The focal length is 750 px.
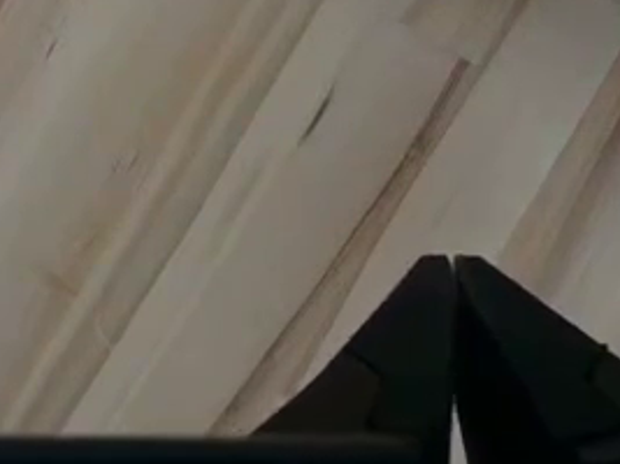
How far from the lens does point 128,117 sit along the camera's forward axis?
312 millimetres

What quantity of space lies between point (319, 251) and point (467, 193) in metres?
0.064

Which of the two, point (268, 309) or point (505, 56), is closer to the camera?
point (505, 56)

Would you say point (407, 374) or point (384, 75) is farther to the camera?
point (384, 75)

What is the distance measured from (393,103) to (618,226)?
103mm

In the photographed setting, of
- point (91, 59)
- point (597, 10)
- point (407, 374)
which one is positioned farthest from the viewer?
point (91, 59)

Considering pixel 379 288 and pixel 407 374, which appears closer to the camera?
pixel 407 374

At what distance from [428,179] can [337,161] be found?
0.122 feet

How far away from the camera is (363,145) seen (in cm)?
30.1

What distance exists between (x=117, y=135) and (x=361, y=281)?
115mm

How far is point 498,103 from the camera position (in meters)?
0.292

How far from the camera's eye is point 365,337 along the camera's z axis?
0.257 feet

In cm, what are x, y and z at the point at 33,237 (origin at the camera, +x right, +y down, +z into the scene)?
(-11.1, 0.2, 32.1)

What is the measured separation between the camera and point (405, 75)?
29.6cm

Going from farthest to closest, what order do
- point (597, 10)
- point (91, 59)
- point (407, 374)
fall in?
point (91, 59) → point (597, 10) → point (407, 374)

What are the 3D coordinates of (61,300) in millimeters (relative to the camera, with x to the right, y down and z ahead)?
(-100, 27, 322)

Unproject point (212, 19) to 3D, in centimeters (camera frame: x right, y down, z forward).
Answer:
(-3.9, -8.6, 30.4)

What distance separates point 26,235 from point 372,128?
0.484 ft

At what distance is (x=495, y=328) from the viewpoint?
0.261ft

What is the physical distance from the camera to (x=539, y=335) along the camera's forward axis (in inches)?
3.04

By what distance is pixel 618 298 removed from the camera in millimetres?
293

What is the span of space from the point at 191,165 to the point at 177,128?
0.016 m

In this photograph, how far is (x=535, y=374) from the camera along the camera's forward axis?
0.227 feet
